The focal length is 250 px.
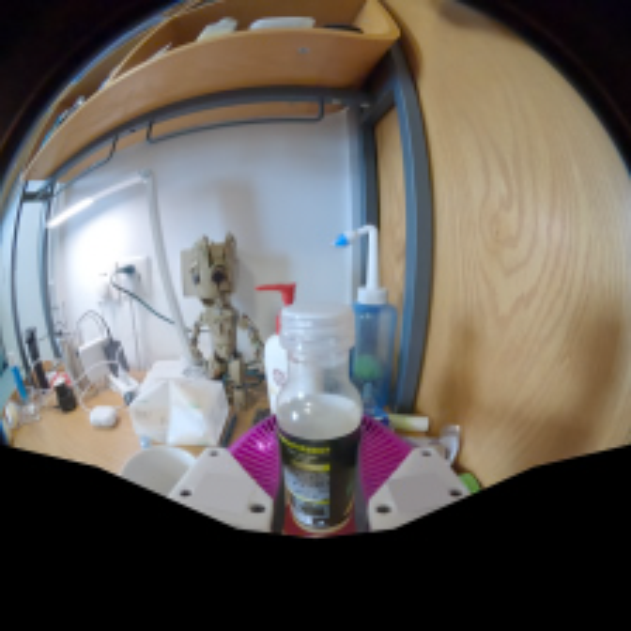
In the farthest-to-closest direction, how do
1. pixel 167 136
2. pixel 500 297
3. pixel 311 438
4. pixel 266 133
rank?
pixel 266 133 → pixel 167 136 → pixel 500 297 → pixel 311 438

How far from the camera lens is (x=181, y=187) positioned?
0.32 m

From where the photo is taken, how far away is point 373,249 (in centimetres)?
25.4

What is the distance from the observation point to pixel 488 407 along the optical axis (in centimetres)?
14.8

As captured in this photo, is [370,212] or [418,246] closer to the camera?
[418,246]

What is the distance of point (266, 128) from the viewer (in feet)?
1.03

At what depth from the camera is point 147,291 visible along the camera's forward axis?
34.7cm

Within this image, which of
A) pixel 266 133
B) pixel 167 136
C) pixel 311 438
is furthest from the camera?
pixel 266 133

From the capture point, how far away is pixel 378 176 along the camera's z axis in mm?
326

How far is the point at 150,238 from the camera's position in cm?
32.8

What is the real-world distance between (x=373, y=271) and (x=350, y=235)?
0.05 metres

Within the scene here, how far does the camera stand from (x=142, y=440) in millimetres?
198

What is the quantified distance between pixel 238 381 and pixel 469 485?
10.84 inches

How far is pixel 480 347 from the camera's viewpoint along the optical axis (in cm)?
16.5

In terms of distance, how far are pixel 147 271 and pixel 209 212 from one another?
0.481 ft

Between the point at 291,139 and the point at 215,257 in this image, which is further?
the point at 291,139

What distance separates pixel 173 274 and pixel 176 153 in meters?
0.22

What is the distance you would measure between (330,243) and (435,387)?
0.874 ft

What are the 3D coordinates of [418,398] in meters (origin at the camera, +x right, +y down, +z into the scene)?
(0.120, 0.100, 0.263)

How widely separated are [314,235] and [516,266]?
0.31m

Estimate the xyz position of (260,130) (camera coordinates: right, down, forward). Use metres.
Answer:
(-0.094, -0.304, 0.315)

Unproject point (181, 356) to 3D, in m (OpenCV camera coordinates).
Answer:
(-0.239, 0.075, 0.384)

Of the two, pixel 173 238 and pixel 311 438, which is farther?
pixel 173 238
